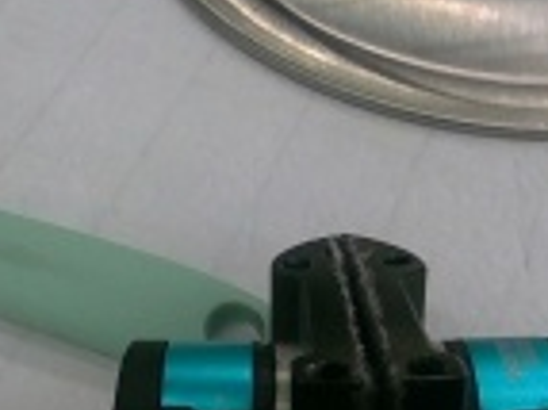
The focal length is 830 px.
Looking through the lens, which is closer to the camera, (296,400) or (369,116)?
(296,400)

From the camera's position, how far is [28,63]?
5.58 inches

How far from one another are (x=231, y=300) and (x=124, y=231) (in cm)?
2.4

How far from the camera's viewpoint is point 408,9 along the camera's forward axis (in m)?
0.140

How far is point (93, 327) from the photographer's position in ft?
0.371

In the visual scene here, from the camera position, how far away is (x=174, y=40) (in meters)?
0.145

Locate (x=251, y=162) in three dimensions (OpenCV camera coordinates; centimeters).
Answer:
(-0.4, -0.6, 13.0)

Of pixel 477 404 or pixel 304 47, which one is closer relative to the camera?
pixel 477 404

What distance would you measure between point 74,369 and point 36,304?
0.46 inches

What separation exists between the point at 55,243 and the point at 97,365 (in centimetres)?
2.1

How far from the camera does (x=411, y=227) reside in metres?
0.123

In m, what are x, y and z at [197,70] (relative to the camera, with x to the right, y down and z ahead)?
(-0.013, -0.022, 0.141)

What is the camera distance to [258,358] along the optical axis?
80mm

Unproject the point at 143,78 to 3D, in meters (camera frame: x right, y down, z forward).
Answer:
(-0.022, -0.021, 0.140)

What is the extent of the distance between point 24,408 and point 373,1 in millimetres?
85

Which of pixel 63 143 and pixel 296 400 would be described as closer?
pixel 296 400

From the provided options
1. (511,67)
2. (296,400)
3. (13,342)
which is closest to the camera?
(296,400)

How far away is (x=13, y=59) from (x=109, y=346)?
58mm

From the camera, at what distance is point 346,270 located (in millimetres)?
94

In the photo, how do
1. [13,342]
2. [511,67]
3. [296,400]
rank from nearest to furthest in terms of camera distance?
1. [296,400]
2. [13,342]
3. [511,67]

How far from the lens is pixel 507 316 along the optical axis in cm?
11.5

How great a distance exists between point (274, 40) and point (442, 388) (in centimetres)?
8.2

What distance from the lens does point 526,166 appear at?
0.129 metres
